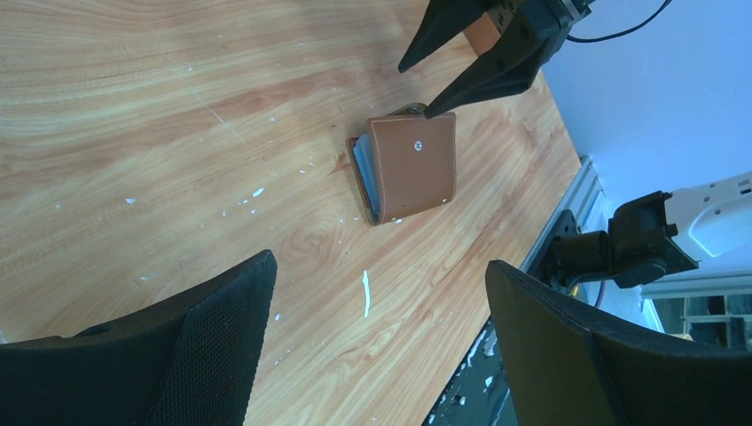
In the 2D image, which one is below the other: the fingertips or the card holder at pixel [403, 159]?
the fingertips

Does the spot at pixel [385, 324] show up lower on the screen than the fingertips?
yes

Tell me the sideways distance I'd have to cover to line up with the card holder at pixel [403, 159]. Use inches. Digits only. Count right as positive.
+0.5

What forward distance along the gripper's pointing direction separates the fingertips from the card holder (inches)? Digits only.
5.8

